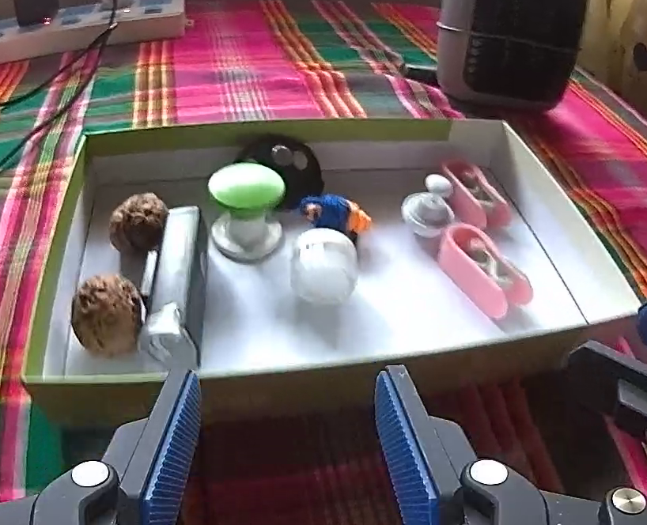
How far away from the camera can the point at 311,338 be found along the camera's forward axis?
0.195 metres

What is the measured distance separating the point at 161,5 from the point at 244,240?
1.088 ft

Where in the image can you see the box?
(366, 369)

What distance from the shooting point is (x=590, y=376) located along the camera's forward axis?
0.124 m

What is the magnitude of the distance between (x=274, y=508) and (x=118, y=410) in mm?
61

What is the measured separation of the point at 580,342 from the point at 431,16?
0.499 m

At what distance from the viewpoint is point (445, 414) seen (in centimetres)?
17.7

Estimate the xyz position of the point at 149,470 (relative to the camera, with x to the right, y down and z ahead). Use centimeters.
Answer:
(-3.1, 3.8, 7.8)

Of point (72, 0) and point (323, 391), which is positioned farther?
point (72, 0)

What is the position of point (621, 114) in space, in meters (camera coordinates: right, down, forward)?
(0.307, -0.148, 0.414)

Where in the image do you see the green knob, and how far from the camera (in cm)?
(246, 190), 20.6 cm

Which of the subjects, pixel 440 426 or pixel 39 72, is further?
pixel 39 72

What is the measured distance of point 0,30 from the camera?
14.54 inches

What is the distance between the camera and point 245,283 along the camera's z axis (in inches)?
8.29

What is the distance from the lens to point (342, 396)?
6.34 inches

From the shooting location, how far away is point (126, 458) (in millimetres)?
81

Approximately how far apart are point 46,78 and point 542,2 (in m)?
0.400

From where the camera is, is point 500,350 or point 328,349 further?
point 328,349

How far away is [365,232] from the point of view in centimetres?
24.0
